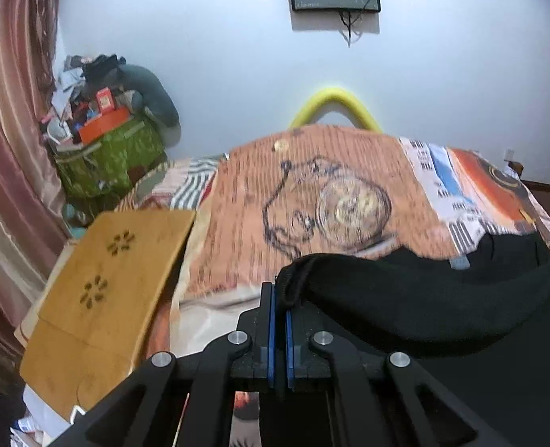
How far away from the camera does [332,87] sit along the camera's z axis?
1.07 meters

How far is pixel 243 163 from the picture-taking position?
19.81 inches

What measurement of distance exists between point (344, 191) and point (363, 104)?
0.94m

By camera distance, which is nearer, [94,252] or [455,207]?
[455,207]

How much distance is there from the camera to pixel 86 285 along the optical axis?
393mm

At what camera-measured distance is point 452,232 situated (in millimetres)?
311

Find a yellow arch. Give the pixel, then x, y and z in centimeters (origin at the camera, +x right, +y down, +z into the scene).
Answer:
(337, 97), at (30.7, -62.5, 108.2)

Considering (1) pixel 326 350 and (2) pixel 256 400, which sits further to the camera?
(2) pixel 256 400

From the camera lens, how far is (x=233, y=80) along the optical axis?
1098 millimetres

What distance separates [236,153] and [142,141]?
912 mm

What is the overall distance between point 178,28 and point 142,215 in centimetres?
106.1

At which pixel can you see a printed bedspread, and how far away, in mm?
(319, 193), 430 mm

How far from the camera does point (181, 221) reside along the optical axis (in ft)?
1.69

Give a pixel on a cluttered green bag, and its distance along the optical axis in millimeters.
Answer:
(108, 157), 951 millimeters

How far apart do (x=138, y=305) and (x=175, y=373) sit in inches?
14.66

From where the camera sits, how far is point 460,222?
31.5 centimetres

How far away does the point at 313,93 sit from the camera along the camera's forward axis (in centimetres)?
110.6

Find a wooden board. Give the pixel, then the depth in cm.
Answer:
(99, 289), 38.5 cm

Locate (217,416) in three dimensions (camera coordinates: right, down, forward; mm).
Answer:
(-14, 46, 44)

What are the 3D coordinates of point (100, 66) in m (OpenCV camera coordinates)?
(-0.886, -0.794, 0.812)

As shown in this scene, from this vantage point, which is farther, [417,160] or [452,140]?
[452,140]

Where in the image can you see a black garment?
(439, 301)
